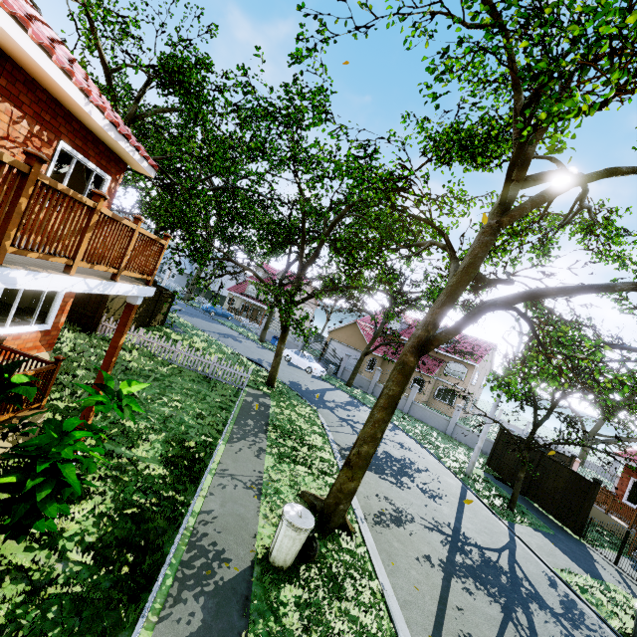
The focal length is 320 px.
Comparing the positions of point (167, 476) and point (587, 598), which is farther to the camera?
point (587, 598)

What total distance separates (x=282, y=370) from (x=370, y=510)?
15564mm

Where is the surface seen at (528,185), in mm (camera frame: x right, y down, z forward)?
(5198, -3297, 7902)

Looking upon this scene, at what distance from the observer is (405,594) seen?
670 centimetres

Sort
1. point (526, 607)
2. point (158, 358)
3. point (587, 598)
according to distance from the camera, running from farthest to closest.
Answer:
1. point (158, 358)
2. point (587, 598)
3. point (526, 607)

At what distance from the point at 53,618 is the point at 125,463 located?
10.7 ft

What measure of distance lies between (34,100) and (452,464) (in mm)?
20996

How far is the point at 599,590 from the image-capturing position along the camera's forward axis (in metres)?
10.0

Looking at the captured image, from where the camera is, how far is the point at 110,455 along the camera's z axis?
6.93m

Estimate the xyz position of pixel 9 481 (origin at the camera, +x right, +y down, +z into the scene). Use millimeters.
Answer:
(-3796, 1999, 3912)

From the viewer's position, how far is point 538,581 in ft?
30.3

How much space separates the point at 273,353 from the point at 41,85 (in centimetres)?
2593

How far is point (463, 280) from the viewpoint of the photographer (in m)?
7.04

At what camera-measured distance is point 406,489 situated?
11.9 m

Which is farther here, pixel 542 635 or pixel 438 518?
pixel 438 518

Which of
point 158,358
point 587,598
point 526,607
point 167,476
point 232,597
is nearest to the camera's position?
point 232,597

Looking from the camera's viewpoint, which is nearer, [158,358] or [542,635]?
[542,635]

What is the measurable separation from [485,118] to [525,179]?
2120mm

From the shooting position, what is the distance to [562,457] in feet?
66.1

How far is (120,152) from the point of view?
8.12 metres

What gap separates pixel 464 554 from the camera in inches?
357

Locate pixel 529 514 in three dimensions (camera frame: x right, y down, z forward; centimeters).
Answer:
(945, 878, 1430)

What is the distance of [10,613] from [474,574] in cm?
951
